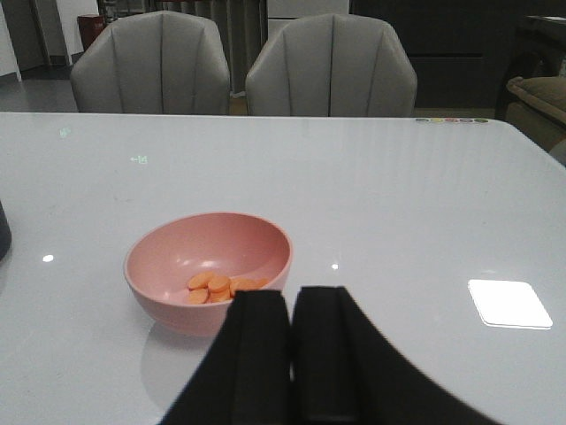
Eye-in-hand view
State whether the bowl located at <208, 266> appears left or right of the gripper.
left
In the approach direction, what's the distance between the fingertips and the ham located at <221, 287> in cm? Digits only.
22.5
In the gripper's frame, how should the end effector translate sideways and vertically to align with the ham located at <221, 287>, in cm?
5.5 to the left, 12.8 down
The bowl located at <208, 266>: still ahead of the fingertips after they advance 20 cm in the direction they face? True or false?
True
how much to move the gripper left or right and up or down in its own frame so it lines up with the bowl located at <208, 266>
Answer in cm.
7.5 to the left, 13.3 down
